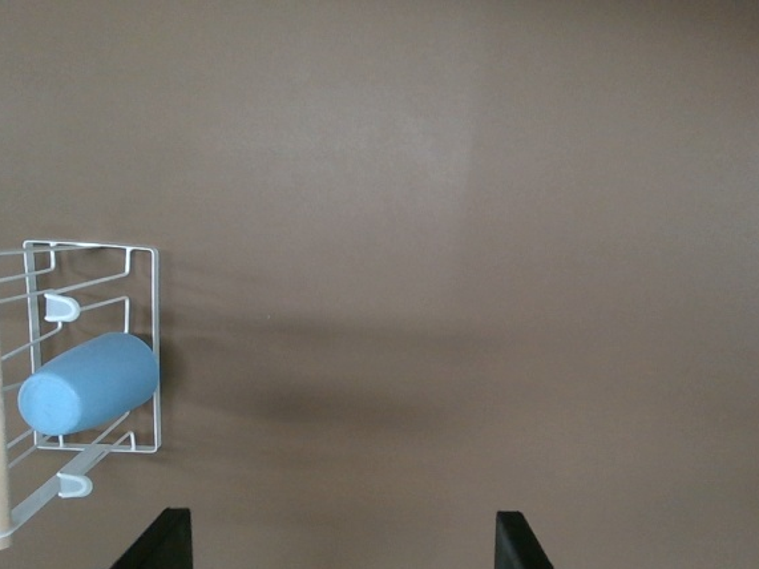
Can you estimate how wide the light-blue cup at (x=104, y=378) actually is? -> Close to 6.7 cm.
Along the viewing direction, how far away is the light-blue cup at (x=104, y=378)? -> Roughly 44.2 cm.
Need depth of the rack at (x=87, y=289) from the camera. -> 53.9 cm or so.
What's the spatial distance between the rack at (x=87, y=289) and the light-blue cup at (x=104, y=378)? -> That's roughly 14.5 cm.
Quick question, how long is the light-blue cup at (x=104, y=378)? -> Best guess, 12.5 cm.
